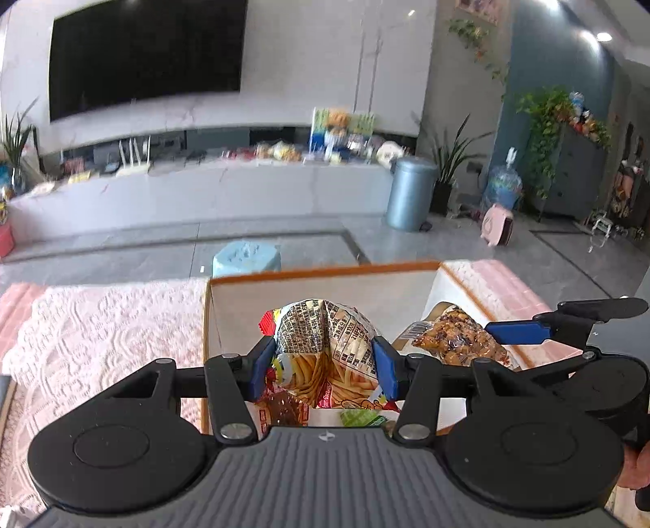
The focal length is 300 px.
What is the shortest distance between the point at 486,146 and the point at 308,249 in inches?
68.05

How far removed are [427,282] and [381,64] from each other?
1.71 meters

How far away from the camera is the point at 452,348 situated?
0.18 meters

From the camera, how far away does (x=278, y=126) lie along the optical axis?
164.4 centimetres

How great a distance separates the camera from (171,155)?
4.889ft

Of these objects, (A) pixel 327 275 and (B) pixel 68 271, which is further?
(B) pixel 68 271

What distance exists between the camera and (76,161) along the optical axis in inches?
50.81

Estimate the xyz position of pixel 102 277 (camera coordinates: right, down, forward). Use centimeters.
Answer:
(-100.0, 2.3, 108.2)

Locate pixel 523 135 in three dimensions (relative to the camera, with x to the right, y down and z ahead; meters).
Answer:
(1.645, -1.145, 1.961)

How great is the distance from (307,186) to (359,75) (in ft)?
2.52

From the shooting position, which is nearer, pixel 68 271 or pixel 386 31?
pixel 68 271

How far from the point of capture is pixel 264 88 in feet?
4.74

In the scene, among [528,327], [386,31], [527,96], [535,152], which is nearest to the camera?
[528,327]

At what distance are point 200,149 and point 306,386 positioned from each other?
180.2 cm

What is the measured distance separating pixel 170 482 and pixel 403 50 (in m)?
2.08

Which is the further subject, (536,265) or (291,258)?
(536,265)

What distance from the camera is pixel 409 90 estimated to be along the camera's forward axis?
1.65m

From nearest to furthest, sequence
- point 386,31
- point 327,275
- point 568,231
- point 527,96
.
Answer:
point 327,275 → point 386,31 → point 527,96 → point 568,231

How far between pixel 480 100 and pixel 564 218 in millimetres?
1664

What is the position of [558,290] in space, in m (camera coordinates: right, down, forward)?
(1.298, 0.102, 1.335)

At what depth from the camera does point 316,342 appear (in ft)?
0.47

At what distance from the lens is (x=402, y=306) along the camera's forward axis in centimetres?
40.6

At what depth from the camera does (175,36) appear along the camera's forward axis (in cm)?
104.4
